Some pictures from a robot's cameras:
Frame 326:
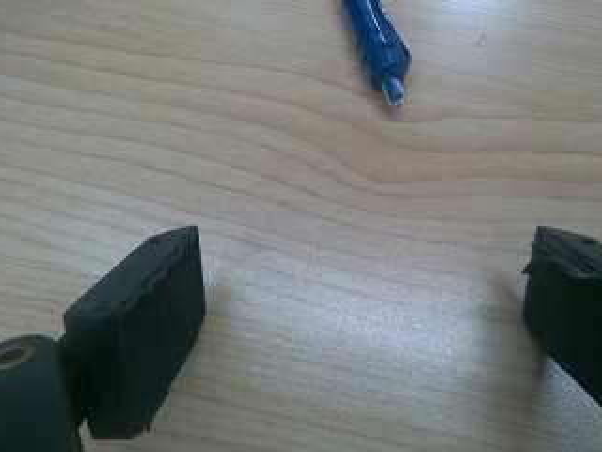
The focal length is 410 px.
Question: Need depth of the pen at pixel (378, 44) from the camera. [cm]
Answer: 13.3

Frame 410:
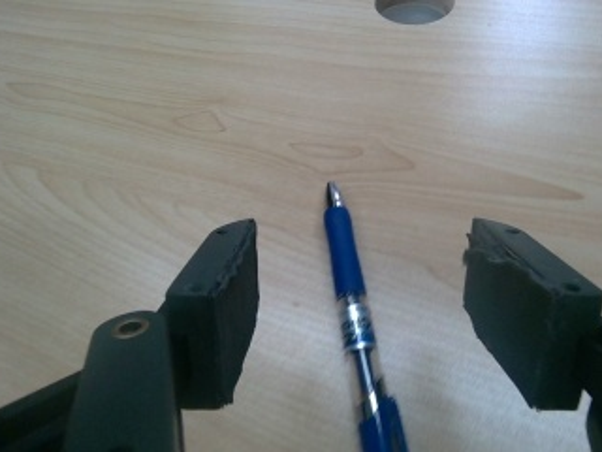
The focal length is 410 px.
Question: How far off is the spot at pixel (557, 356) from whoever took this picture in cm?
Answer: 6.9

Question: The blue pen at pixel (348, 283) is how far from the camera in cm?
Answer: 15.0

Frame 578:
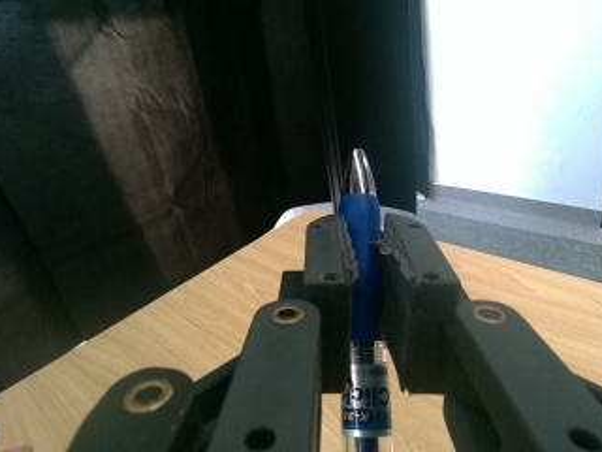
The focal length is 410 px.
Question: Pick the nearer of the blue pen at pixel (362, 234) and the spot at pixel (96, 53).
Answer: blue pen at pixel (362, 234)

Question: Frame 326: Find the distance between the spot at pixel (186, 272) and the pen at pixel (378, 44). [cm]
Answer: 9.8

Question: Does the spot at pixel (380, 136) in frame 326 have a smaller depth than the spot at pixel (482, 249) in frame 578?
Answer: yes

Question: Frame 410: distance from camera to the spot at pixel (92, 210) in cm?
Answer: 20.0

